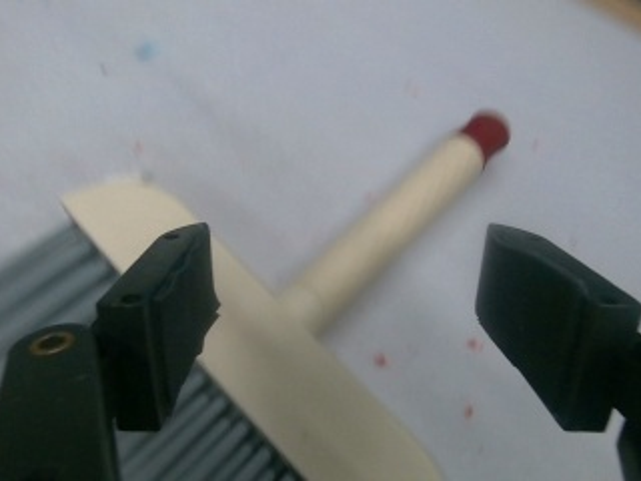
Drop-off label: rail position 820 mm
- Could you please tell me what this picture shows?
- It shows a pale wooden object with a red-tipped handle and a ridged grey panel, lying on a whitish surface between two dark gripper fingers.
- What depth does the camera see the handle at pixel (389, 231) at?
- 185 millimetres
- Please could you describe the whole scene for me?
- A pale wooden frame with a ridged grey panel lies at the lower left, and a round wooden handle with a dark red end extends from it toward the upper right. The whitish surface beneath has a few small red specks and a faint blue spot. Dark gripper fingers reach in from the left and right edges, and the picture is somewhat blurry.
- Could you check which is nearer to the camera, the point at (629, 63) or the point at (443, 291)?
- the point at (443, 291)
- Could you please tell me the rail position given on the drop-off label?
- The rail position given is 820 mm.
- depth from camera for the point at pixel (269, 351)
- 139 millimetres
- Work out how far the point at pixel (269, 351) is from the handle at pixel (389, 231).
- 76 millimetres
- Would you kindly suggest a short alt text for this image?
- Wooden-handled ridged object beneath gripper
